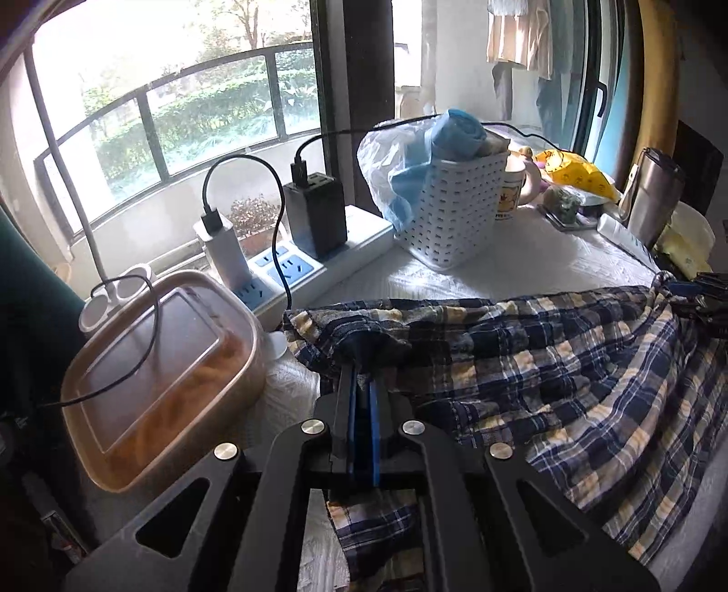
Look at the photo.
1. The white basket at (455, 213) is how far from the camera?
About 22.2 cm
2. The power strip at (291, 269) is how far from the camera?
About 24.2 cm
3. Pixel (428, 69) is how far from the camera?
About 141.9 cm
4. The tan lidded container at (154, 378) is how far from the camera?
About 13.0 cm
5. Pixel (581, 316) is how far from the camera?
About 19.3 cm
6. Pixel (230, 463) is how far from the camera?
About 6.0 cm
